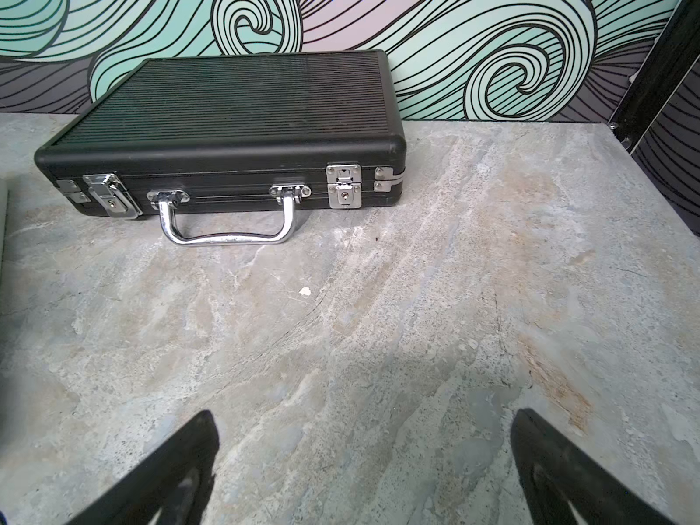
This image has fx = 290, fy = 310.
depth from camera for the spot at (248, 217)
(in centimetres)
About 28.2 centimetres from the camera.
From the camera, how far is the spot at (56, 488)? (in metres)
Somewhere near 0.159 metres.
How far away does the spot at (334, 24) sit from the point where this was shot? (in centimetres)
The spot at (334, 24) sits about 35.7 centimetres away.
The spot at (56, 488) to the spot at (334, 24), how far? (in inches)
My estimate is 17.7 inches.
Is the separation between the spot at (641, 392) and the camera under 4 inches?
No.
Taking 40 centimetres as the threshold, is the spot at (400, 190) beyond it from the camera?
No.
